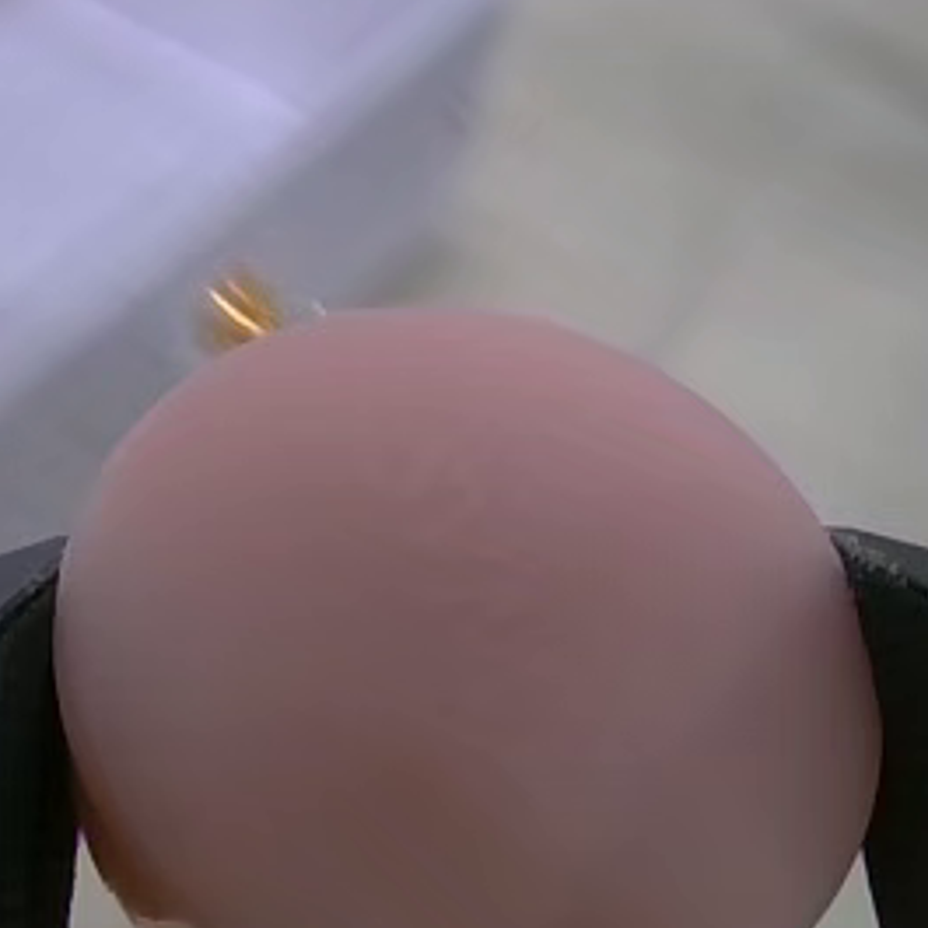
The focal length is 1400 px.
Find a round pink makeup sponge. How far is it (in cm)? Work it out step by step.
Location: (467, 691)
Endpoints: (75, 768), (859, 634)
Size in the image = √((859 − 75)² + (768 − 634)²) = 795 px
Real size ≈ 5.1 cm
Depth = focal length × real size / size in the image = 1400 × 5.1 / 795 = 9.0 cm
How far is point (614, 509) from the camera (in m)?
0.090
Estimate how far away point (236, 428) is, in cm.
9.2
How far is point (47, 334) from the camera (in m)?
0.164
